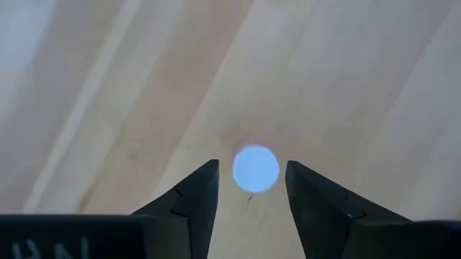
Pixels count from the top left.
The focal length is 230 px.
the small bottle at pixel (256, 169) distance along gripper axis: 1.9 cm.
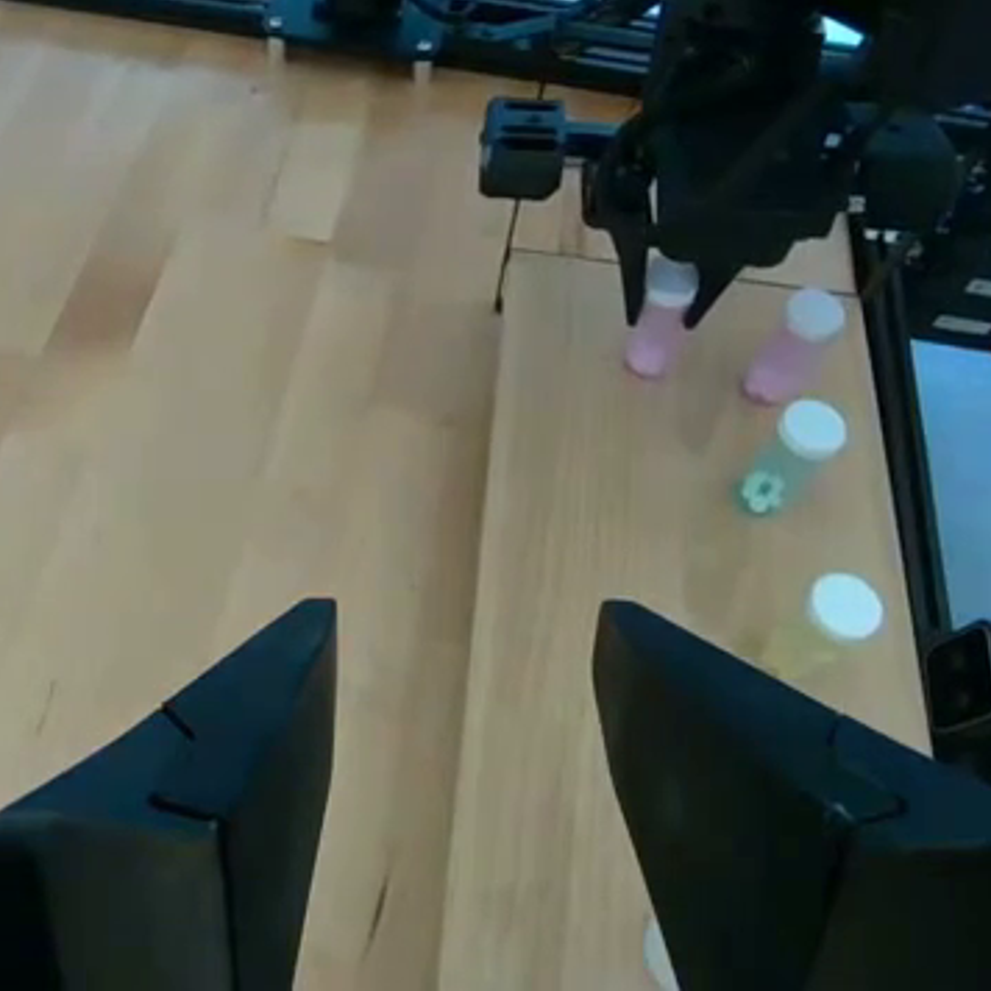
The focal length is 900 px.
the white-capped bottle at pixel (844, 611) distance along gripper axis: 20.6 cm.
